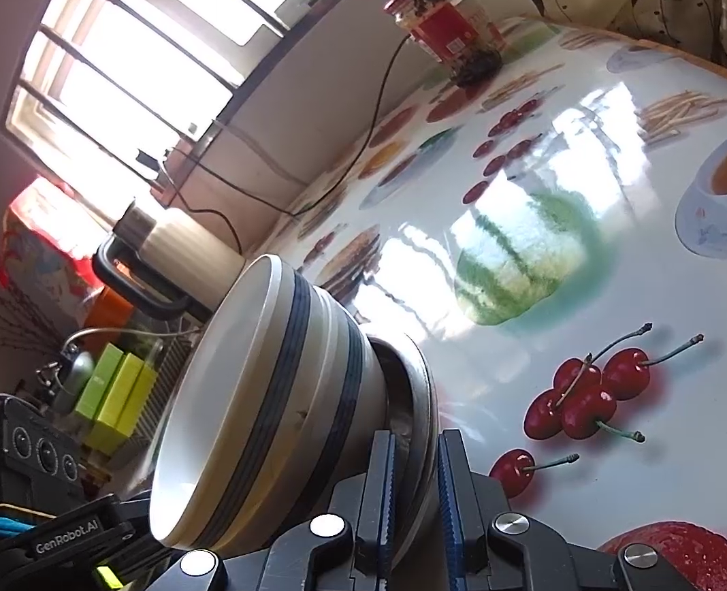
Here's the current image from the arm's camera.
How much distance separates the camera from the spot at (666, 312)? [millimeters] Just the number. 113
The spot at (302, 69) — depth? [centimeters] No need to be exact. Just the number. 63
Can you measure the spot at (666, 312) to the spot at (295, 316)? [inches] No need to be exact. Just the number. 5
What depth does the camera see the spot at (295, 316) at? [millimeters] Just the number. 110
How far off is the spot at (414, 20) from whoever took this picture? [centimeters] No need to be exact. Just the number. 38
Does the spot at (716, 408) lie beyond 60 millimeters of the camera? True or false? True
